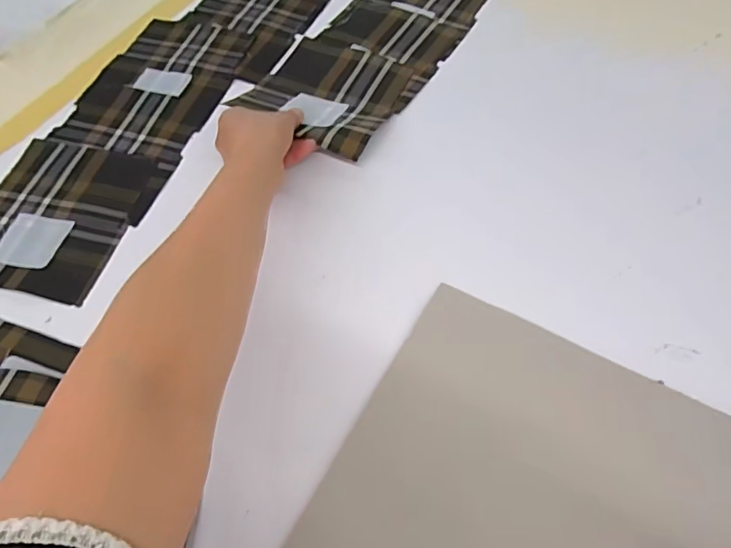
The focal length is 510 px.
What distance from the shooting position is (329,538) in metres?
0.308

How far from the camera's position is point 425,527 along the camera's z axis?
316 millimetres

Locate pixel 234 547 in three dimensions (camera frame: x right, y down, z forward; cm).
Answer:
(-8.0, 16.7, 30.5)

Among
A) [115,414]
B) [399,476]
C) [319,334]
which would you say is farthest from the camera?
[319,334]

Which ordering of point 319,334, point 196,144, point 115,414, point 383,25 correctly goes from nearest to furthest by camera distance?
point 115,414 < point 319,334 < point 196,144 < point 383,25

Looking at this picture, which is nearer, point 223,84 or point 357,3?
point 223,84

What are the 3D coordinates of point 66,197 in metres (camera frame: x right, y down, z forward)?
(-0.282, -0.072, 0.464)

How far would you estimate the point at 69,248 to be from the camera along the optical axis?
43.6 cm

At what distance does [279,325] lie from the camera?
38.2 centimetres

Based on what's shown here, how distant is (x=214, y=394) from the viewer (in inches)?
10.89

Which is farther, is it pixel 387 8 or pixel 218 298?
pixel 387 8

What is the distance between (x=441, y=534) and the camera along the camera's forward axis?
315mm

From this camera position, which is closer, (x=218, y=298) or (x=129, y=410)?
(x=129, y=410)

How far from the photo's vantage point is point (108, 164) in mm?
487

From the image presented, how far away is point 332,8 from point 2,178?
1.376 ft

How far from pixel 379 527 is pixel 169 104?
0.460 meters

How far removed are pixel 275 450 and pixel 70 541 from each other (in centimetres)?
18.4

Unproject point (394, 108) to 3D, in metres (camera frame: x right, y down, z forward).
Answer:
(0.029, -0.171, 0.526)

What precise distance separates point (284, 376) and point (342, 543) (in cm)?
11.6

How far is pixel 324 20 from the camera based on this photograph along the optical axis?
0.615 meters

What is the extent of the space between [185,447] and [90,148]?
38.6 centimetres

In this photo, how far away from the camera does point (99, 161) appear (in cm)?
49.0

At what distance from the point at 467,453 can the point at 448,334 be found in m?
0.084
